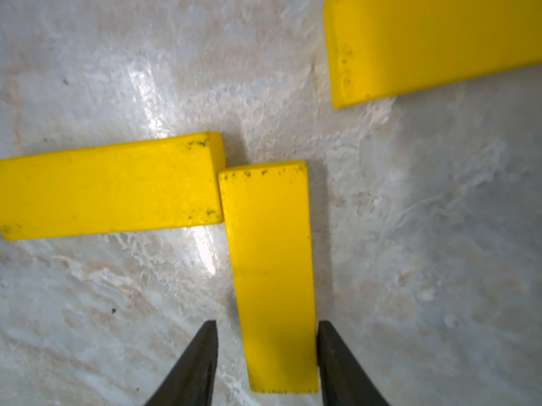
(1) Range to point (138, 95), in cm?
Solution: 8.5 cm
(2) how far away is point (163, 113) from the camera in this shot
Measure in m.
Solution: 0.086 m
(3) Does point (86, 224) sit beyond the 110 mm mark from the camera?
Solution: no
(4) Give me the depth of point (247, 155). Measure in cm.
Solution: 8.8 cm
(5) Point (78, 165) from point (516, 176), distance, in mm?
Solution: 154 mm
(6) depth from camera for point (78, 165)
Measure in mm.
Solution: 78 mm
